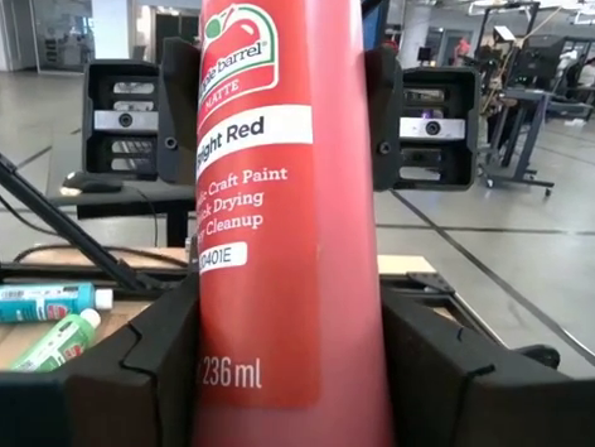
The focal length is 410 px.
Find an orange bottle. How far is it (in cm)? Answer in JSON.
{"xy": [290, 379], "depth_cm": 7.7}
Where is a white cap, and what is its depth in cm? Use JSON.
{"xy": [103, 296], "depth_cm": 58.6}
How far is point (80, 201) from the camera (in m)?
0.830
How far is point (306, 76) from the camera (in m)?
0.092
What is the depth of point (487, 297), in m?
2.366
